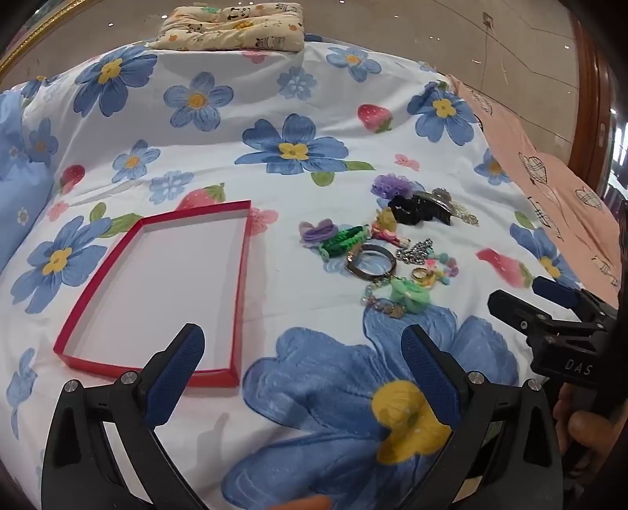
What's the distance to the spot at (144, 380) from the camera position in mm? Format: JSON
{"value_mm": 61}
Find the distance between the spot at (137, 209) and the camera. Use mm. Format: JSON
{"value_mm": 415}
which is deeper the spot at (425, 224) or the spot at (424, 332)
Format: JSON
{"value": "spot at (425, 224)"}
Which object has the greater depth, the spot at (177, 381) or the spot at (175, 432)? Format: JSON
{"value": "spot at (175, 432)"}
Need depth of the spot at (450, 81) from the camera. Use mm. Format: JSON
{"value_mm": 599}
